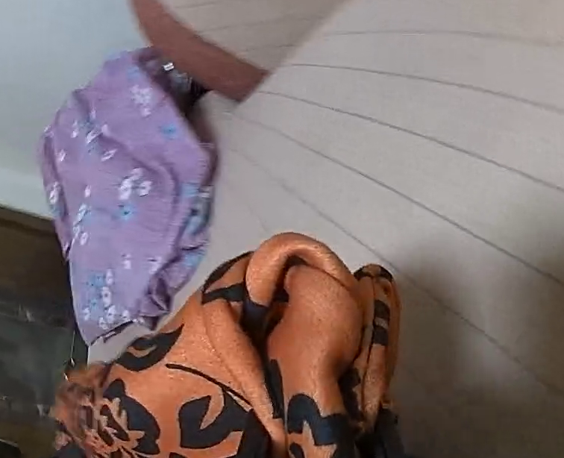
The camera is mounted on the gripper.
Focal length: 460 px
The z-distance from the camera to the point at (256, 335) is 11 cm.
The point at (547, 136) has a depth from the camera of 18 cm.
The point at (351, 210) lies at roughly 28 cm from the camera.
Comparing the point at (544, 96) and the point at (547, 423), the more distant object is the point at (544, 96).
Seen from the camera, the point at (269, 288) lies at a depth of 11 cm.
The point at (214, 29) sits 48 cm from the camera.
